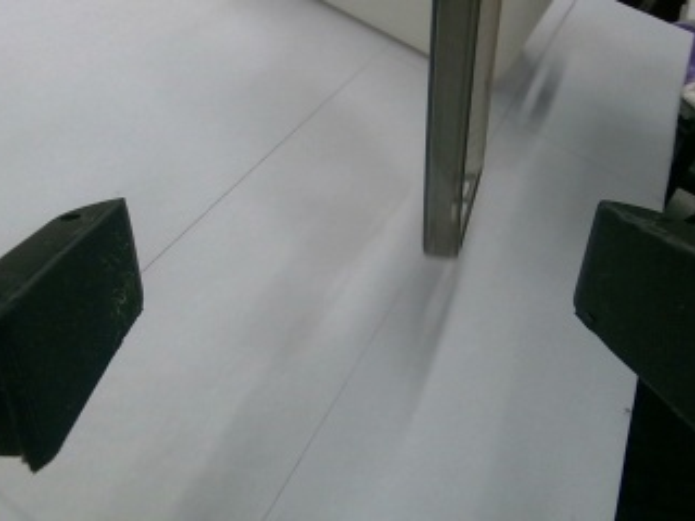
Prompt: Which has the larger depth value, point (537, 198) or point (229, 189)?
Response: point (537, 198)

Prompt: Distance of point (683, 404) from the lens? I need it in millimeters.
Response: roughly 68 mm

Prompt: Quick one: depth of point (370, 198)? I need it in millimeters.
Response: roughly 238 mm

Prompt: How far does point (27, 44) sit from point (683, 404)? I need it in millimeters.
Response: roughly 316 mm

Prompt: Distance of point (498, 465) from camera < 76 mm? Yes or no?
Response: no

Prompt: Tell me how far it is between point (229, 189) and point (537, 198). I need it in millimeters.
Response: roughly 169 mm

Prompt: Which is nearer in depth, point (27, 44) or point (229, 456)?
Response: point (229, 456)

